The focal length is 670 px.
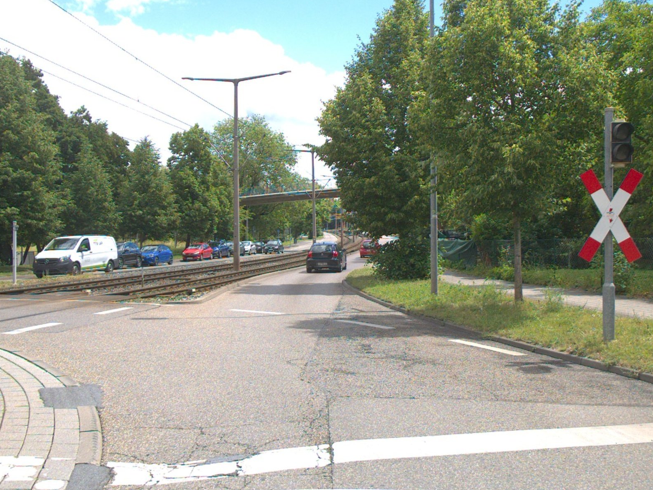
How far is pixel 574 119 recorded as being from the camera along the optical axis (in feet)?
42.5

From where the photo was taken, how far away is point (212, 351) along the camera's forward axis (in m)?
9.33

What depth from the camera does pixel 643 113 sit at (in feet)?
78.1

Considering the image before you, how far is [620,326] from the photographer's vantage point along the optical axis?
401 inches

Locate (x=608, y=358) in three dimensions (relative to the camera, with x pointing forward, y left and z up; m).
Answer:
(8.49, -3.56, -1.36)

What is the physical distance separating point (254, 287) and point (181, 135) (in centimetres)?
4520

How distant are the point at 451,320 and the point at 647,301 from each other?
434cm

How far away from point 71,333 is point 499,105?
939 centimetres

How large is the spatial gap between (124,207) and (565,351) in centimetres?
4928

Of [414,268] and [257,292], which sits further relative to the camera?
[414,268]

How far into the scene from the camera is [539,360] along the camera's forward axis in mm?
8896

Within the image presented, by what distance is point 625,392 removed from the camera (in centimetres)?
717

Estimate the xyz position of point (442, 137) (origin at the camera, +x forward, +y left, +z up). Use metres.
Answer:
(14.08, -2.44, 2.16)

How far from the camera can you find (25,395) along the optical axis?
6.34m

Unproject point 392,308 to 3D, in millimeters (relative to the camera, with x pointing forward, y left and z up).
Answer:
(15897, -1563, -1428)

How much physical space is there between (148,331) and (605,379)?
717 cm

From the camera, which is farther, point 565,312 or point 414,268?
point 414,268

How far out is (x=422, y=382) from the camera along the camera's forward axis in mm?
7486

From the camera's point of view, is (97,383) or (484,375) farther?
(484,375)

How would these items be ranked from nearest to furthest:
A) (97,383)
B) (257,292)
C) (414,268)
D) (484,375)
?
(97,383)
(484,375)
(257,292)
(414,268)

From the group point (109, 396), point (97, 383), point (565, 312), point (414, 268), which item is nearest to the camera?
point (109, 396)

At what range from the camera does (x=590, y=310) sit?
11.7 m

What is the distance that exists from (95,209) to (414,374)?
4101 centimetres
